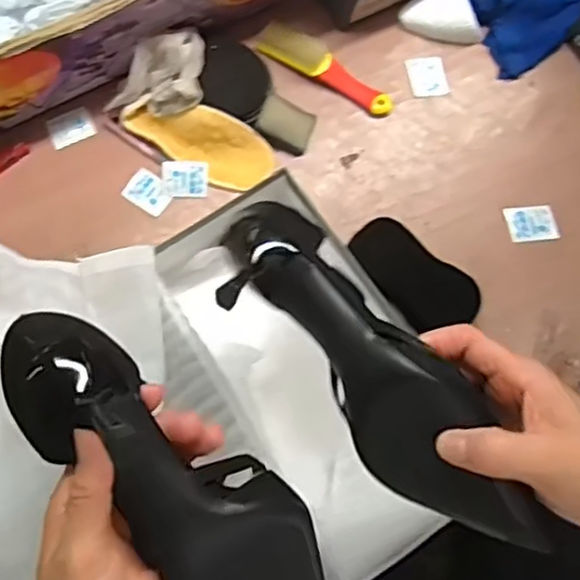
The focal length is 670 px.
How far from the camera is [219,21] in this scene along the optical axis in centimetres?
67.2

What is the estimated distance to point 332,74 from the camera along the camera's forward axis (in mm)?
696

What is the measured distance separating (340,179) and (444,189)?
4.13 inches

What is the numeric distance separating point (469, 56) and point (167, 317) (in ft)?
1.431

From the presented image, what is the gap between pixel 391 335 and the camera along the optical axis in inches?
15.21

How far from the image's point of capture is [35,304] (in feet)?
1.666

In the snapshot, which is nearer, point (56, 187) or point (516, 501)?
point (516, 501)

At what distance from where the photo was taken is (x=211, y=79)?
2.122 feet

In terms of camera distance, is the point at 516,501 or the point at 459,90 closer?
the point at 516,501

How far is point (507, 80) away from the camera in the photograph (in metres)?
0.726

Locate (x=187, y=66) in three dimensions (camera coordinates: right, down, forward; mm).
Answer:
(-104, -226, 643)

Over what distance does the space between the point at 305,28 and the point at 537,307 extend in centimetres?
37.1

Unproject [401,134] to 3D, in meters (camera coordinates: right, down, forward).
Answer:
(0.113, -0.165, 0.704)

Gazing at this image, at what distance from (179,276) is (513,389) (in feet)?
1.095

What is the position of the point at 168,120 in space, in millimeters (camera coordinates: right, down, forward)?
(-123, -172, 650)

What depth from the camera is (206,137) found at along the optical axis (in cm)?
65.8

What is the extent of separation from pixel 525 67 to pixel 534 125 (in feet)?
0.221

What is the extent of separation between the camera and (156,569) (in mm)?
358

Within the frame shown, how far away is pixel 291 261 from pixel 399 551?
0.239 meters

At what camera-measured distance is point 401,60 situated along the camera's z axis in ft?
2.370
